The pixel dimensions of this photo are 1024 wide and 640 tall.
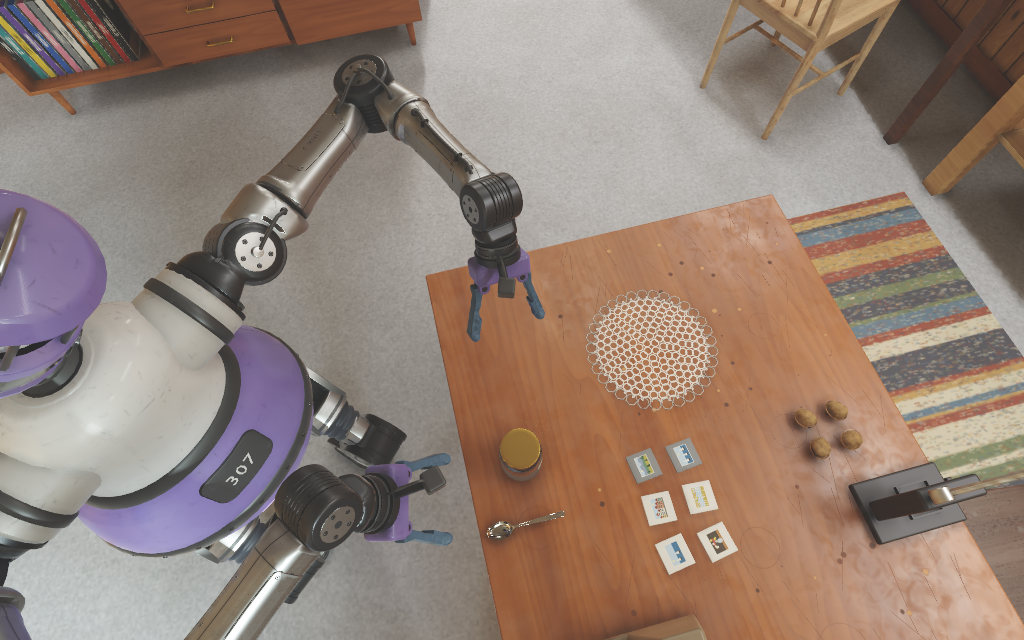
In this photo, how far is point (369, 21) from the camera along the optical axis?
2.403 m

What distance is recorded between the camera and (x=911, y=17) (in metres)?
2.577

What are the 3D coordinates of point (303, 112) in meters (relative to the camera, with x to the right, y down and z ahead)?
(-0.930, -0.925, 2.463)

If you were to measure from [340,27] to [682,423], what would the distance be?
89.21 inches

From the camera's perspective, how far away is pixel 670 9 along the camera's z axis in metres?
2.670

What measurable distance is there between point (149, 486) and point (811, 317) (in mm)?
1177

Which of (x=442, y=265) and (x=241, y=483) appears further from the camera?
(x=442, y=265)

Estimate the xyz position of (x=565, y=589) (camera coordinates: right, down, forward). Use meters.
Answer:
(0.088, 0.444, 0.910)

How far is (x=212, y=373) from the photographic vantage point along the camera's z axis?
80.0cm

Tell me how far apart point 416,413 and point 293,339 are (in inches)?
21.22

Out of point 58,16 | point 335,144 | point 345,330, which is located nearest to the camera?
point 335,144

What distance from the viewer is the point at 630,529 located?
3.105 ft

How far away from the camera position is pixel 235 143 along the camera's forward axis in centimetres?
239.7

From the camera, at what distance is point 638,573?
916 millimetres

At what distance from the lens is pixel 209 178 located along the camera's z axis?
2315 mm

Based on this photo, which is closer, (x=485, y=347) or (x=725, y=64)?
(x=485, y=347)

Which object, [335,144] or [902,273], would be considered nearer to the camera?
[335,144]

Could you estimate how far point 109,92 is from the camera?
8.435 ft

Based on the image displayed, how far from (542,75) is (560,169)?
1.817 ft

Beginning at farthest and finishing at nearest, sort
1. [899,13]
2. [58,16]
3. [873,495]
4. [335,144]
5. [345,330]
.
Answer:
[899,13], [58,16], [345,330], [873,495], [335,144]

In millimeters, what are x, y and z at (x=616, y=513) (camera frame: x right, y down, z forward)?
(181, 336, 959)

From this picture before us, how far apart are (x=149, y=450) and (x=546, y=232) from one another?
1.613m

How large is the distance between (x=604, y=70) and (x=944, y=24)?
152.6 centimetres
